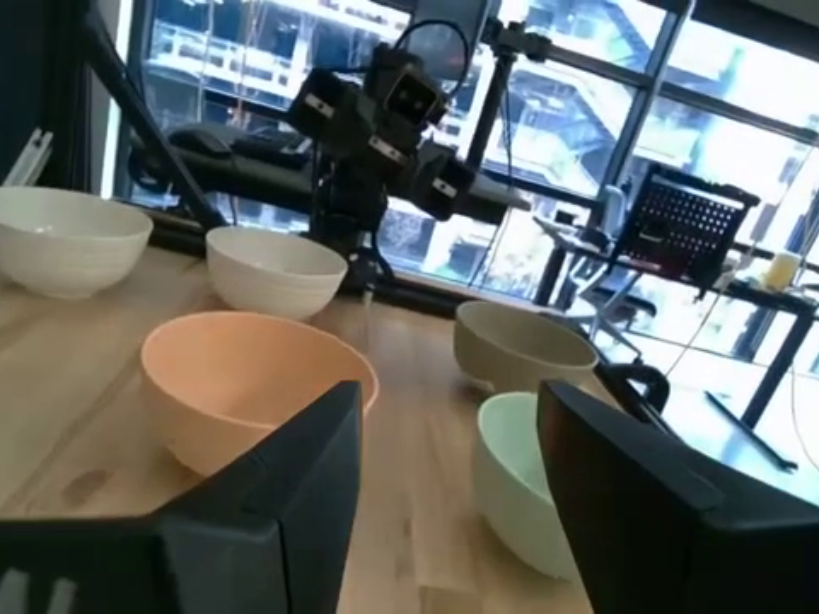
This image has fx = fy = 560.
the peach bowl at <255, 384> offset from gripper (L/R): 12 cm to the left.
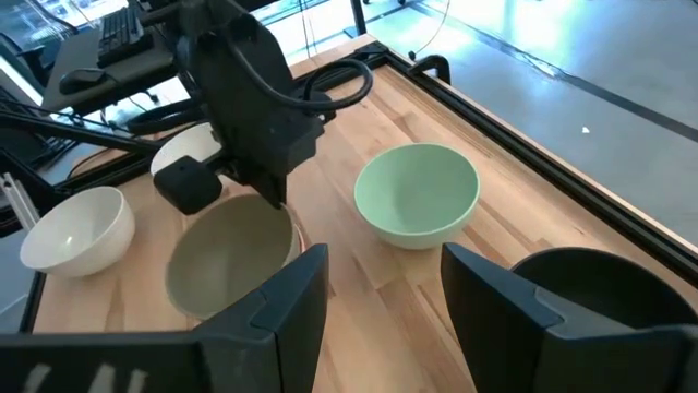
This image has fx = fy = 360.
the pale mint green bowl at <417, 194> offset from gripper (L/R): 8 cm to the right.
